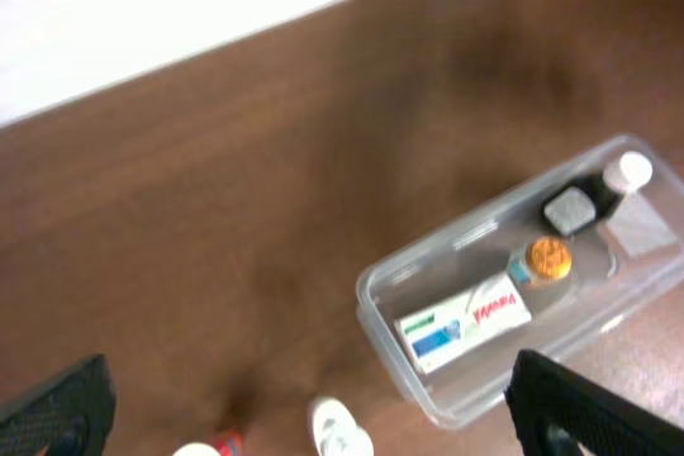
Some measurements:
[request] How deep is the dark bottle at column 585, row 202 relative to the fingertips, in the gripper's pointing direction, in millimetres? Just the number.
[reply] 311
[request] From the wrist camera view, is the dark bottle at column 585, row 202 on the gripper's left side? Reply YES or NO.
[reply] NO
